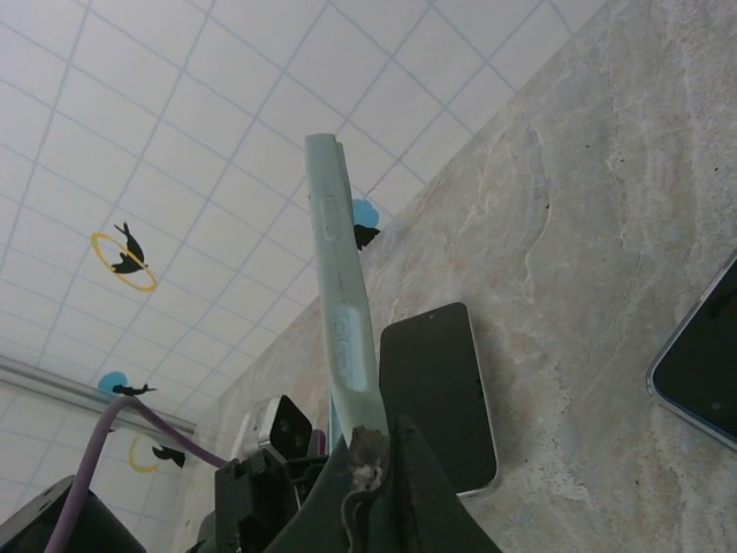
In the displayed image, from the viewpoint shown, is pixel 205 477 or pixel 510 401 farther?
pixel 205 477

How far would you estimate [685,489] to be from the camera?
17.7cm

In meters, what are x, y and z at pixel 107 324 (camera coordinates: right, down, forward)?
(-0.413, 0.073, 0.696)

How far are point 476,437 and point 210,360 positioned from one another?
1.944 feet

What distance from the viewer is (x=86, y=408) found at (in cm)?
78.4

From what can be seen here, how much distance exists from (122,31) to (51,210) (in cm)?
25.8

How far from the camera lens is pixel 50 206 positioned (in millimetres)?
559

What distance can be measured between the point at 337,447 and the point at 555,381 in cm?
20.6

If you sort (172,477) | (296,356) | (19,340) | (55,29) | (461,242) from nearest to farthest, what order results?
(461,242) < (55,29) < (296,356) < (19,340) < (172,477)

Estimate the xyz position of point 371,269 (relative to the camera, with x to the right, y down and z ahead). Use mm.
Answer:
(-2, -10, 531)

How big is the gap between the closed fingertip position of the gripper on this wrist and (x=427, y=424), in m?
0.213

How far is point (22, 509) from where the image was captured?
0.233m

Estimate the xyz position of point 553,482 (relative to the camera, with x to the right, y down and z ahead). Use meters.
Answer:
(0.090, 0.102, 0.223)

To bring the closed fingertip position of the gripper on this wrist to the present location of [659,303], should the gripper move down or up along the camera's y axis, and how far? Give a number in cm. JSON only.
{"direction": "up", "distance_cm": 2.2}

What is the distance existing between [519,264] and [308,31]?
304 millimetres

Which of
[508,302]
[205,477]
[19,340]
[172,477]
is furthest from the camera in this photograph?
[172,477]

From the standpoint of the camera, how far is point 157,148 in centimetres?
51.0

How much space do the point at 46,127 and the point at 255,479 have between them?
480mm

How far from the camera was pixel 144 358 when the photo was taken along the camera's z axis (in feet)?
2.464

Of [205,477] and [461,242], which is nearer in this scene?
[461,242]

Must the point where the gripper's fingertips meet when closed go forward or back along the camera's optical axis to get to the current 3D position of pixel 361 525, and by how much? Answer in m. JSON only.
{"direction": "back", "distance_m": 0.030}

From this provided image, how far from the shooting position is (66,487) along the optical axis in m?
0.225

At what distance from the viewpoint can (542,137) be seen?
37.5 centimetres

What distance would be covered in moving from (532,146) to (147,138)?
1.342 feet

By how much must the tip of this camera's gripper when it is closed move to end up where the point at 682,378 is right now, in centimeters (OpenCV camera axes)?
(12.5, 0.7, 8.9)

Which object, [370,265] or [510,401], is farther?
[370,265]

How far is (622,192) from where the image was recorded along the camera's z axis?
277 mm
